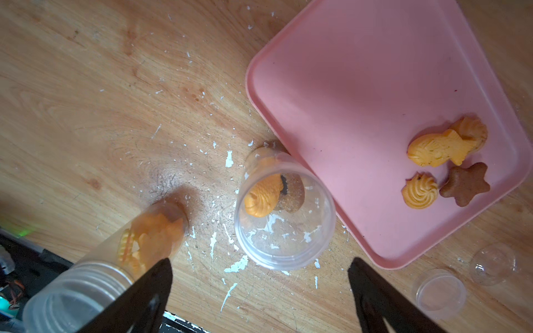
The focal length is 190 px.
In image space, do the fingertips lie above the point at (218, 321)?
yes
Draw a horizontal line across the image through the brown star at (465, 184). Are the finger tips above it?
no
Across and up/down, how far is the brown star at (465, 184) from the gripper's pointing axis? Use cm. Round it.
right by 24 and down by 3
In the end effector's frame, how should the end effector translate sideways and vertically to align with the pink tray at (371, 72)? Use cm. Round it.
right by 12 and up by 8
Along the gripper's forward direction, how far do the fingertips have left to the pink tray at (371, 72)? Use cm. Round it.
17
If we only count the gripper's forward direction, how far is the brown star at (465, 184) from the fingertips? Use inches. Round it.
5
